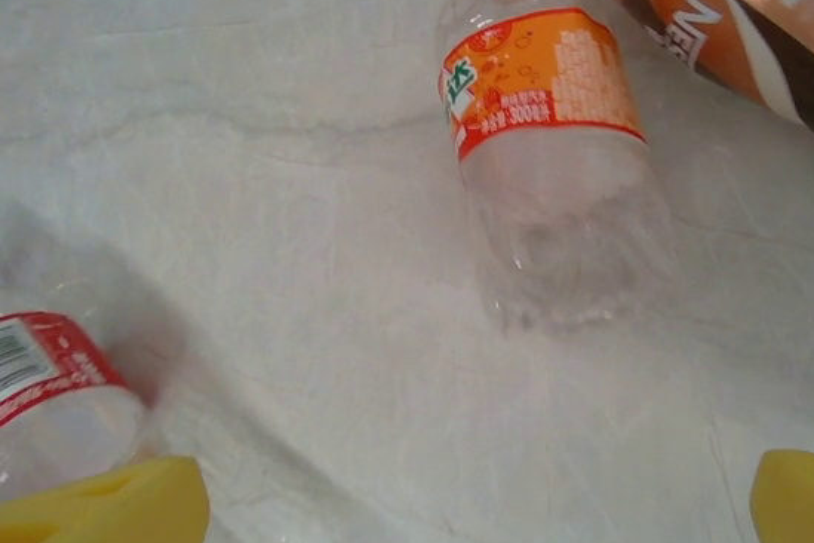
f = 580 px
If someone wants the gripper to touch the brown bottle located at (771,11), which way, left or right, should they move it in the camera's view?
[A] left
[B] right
B
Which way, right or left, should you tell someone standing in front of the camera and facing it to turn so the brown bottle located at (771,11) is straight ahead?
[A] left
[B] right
A
